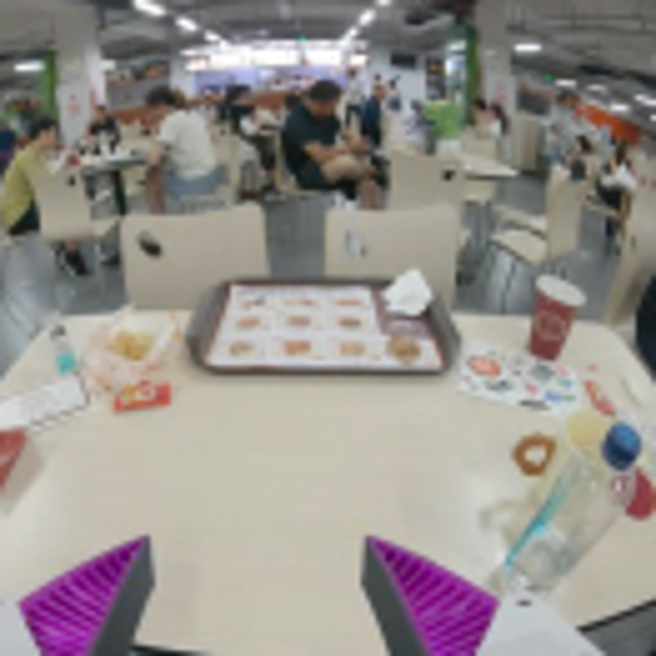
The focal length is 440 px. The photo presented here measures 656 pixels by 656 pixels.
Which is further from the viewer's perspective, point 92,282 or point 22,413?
point 92,282

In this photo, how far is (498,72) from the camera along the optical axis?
18.136ft

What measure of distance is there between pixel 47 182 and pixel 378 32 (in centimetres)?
683.2

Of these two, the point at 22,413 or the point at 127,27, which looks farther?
the point at 127,27

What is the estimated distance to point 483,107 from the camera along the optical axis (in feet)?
14.289

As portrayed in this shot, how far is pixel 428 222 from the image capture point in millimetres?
984

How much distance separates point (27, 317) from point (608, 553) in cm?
280.2

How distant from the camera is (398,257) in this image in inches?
39.12

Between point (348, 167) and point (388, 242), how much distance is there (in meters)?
1.701

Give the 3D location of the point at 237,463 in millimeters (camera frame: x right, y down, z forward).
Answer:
(-103, 156, 482)

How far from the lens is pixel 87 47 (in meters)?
4.971

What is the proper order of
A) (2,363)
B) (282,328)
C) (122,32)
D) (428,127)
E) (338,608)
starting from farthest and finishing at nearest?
(122,32) > (428,127) > (2,363) > (282,328) > (338,608)

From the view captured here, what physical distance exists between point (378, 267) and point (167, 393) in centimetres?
58.0

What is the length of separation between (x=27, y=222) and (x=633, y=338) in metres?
3.244

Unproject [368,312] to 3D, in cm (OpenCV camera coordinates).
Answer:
(7.1, -2.8, 77.1)

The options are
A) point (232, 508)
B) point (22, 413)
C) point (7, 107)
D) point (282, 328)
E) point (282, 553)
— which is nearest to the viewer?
point (282, 553)

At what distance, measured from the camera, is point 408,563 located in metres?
0.118

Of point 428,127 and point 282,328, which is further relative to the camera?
point 428,127

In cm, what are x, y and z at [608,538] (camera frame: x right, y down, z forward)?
(35.0, 23.0, 39.3)

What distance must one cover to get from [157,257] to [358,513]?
0.777 m

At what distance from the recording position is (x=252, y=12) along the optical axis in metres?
5.890

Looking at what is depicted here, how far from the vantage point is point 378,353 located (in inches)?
26.44

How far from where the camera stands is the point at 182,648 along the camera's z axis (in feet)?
0.940
